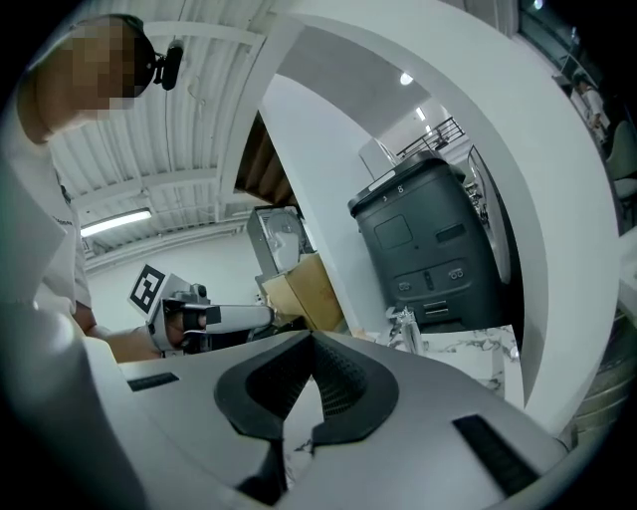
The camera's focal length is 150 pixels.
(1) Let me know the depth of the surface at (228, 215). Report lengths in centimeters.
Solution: 269.1
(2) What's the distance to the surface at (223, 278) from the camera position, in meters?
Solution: 2.804
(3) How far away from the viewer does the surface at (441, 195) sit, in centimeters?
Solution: 45.3
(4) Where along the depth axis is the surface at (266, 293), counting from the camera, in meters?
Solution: 1.148
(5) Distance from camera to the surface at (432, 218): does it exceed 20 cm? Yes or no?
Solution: Yes.
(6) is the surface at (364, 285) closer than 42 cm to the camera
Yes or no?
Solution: No.
